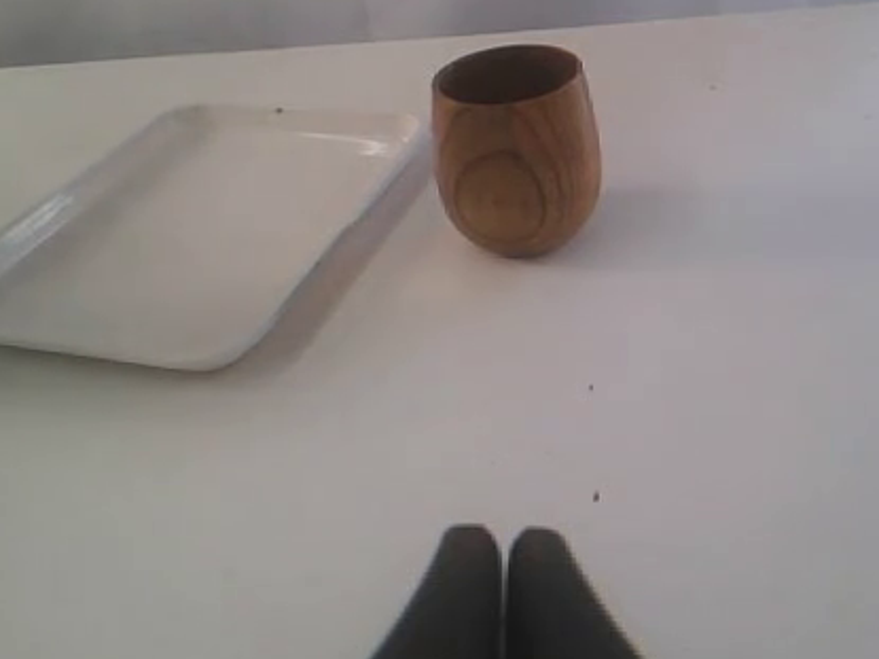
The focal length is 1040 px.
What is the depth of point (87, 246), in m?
0.546
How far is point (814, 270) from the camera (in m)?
0.441
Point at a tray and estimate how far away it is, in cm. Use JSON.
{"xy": [185, 232], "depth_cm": 54.6}
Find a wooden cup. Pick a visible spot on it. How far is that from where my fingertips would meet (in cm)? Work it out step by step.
Where the fingertips would meet: at (502, 644), depth ~ 12.0 cm
Wooden cup: at (515, 151), depth ~ 44.3 cm
Forward = object depth - fingertip depth = 44.3 - 12.0 = 32.3 cm
Right of the fingertips ~ 1.0 cm
Down from the fingertips ~ -11.8 cm
Distance = sqrt(forward**2 + right**2 + down**2) = sqrt(32.3**2 + 1.0**2 + (-11.8)**2) = 34.4 cm
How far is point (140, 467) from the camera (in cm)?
39.5
